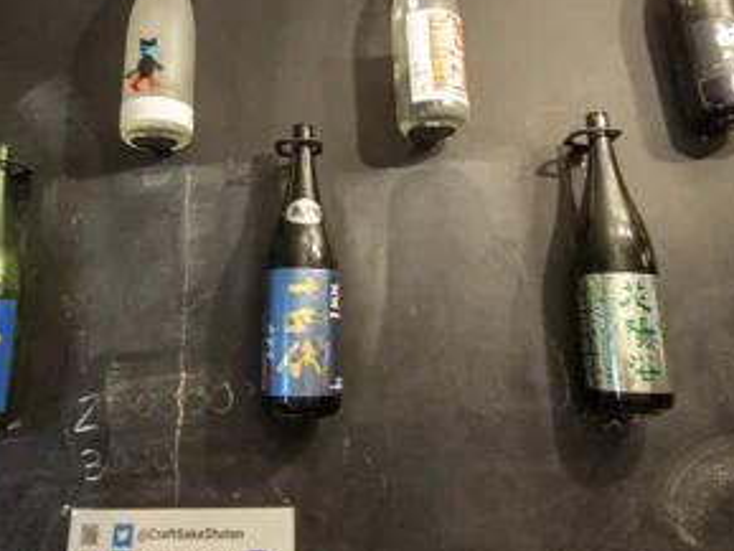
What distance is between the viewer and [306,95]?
103 cm

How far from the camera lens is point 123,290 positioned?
2.99 feet

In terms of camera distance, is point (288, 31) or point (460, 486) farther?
point (288, 31)

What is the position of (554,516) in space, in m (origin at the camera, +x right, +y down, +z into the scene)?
(0.27, 0.36, 0.82)

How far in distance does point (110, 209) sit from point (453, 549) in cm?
80

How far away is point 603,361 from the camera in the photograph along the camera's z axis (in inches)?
31.0

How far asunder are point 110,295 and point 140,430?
236 millimetres

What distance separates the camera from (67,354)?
34.4 inches

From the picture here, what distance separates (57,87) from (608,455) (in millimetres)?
1164

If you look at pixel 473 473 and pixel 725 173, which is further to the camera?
pixel 725 173

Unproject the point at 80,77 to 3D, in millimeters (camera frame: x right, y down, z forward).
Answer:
(-557, -378, 1045)

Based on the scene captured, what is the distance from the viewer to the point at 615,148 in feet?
3.33

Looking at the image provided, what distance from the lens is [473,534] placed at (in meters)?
0.81

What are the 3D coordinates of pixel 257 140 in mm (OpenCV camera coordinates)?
(-203, -241, 999)

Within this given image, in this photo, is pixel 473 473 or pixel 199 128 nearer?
pixel 473 473

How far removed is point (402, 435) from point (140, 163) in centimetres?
66

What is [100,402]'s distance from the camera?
2.79 ft

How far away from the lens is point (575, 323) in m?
0.91

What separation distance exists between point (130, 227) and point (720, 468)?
40.2 inches

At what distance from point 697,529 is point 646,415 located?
18cm

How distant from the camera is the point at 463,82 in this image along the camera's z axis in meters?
0.91
